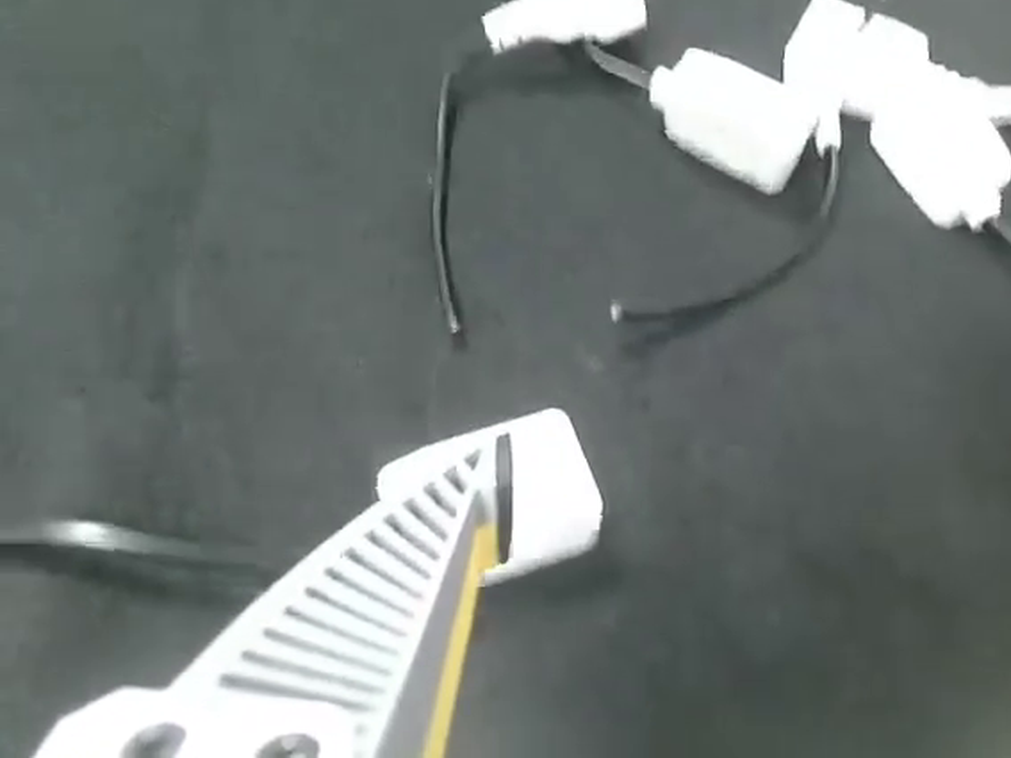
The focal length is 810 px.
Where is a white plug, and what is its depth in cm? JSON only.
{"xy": [735, 116], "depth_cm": 27.5}
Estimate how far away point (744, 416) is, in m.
0.238
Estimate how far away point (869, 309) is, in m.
0.269
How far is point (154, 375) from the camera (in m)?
0.215
